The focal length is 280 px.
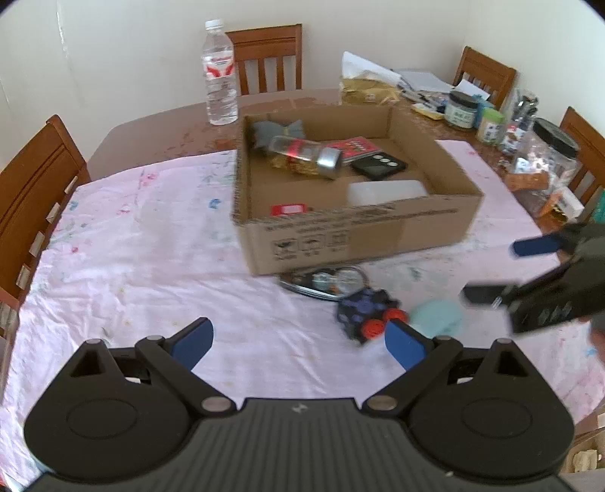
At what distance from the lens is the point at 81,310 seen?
246 millimetres

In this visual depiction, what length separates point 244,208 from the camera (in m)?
0.27

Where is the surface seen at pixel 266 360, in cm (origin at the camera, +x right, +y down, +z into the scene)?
(-2.8, 9.0, 22.7)

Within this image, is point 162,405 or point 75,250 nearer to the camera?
point 162,405

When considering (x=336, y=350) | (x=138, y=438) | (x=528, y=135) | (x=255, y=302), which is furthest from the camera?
(x=528, y=135)

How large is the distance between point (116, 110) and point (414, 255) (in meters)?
1.47

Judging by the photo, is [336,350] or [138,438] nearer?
[138,438]

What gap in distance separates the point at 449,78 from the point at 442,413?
70.58 inches

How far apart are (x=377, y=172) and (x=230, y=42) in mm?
368

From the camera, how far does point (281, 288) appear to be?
27.2cm

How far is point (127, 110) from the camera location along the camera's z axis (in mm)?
1071

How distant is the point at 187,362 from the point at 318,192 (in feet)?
0.88

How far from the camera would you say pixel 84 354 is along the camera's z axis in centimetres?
7.0

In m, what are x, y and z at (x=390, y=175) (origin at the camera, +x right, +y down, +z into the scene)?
(0.122, -0.105, 0.353)

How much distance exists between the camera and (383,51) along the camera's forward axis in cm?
110.0

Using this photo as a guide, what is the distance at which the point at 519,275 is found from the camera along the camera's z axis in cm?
27.0

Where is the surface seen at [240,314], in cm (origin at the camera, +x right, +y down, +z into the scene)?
(-5.5, 5.6, 25.4)

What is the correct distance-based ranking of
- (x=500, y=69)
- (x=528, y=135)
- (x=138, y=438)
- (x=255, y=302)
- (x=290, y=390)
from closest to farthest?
(x=138, y=438) → (x=290, y=390) → (x=255, y=302) → (x=528, y=135) → (x=500, y=69)

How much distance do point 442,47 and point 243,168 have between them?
153.5 cm

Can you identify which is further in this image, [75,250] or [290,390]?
[75,250]

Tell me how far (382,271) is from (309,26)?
4.098ft

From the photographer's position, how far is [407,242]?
274mm

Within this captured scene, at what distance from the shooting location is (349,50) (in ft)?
3.55
